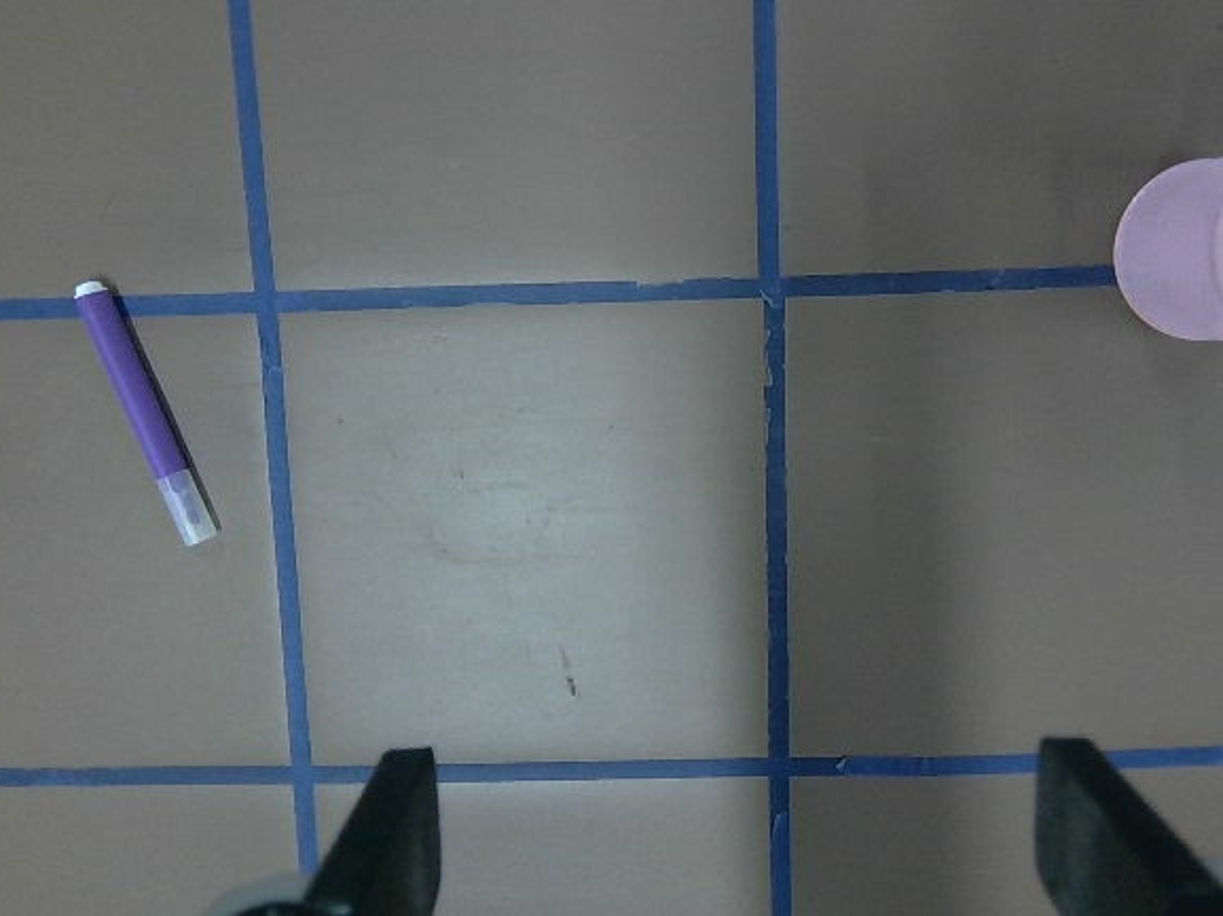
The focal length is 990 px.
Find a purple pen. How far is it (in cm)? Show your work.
Position in the image: (142, 409)
Edges: (86, 282), (202, 540)
Span in pixels = sqrt((202 - 86)^2 + (540 - 282)^2) = 283 px
True span ≈ 13.6 cm
Distance from the camera = focal length * true span / span in pixels = 990 * 13.6 / 283 = 47.6 cm
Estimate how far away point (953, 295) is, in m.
0.46
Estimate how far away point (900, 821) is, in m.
0.51
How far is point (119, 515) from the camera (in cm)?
49.3
